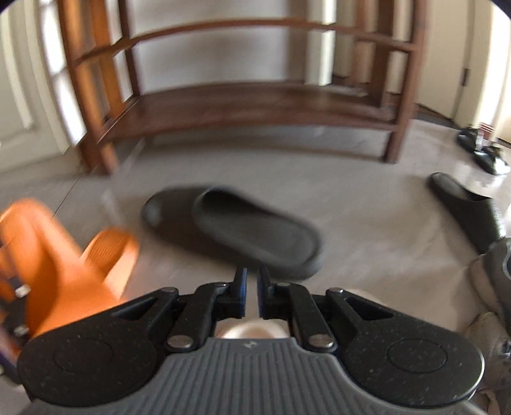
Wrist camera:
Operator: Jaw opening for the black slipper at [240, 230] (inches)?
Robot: 3.8in
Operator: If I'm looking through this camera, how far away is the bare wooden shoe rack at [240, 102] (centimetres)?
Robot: 47.3cm
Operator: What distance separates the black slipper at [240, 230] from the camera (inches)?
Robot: 12.5in
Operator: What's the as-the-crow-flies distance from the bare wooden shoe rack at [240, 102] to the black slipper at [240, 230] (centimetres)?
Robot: 30.6cm
